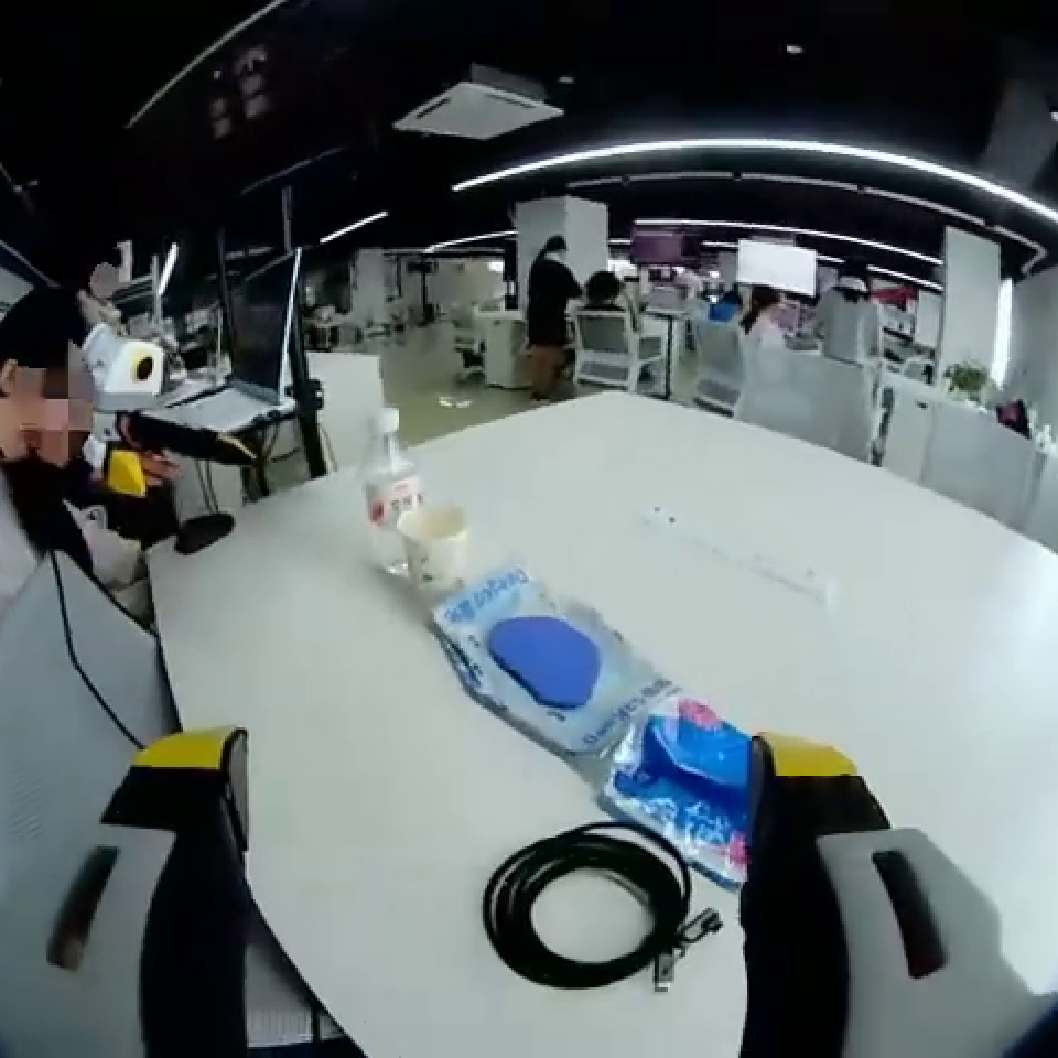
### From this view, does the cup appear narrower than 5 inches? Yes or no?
yes

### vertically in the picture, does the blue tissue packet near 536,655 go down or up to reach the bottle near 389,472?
up

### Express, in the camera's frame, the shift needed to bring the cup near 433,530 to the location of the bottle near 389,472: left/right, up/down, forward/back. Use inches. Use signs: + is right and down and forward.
(-1.7, -2.2, -0.2)

